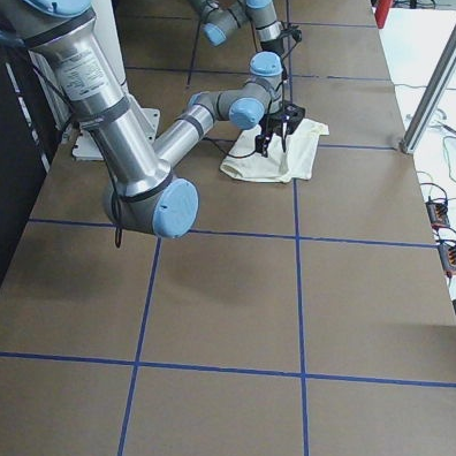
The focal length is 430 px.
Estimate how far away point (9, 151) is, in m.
1.208
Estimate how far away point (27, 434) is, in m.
0.930
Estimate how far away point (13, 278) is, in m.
1.151
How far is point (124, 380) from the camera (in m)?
0.999
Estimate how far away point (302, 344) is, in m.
1.048
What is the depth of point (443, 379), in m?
0.999
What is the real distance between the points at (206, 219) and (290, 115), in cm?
37.7
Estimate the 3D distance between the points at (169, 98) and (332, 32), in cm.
83.2
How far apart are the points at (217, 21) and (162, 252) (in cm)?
80.6
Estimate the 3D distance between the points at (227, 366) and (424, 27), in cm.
201.9
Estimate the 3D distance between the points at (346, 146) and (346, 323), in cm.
66.3
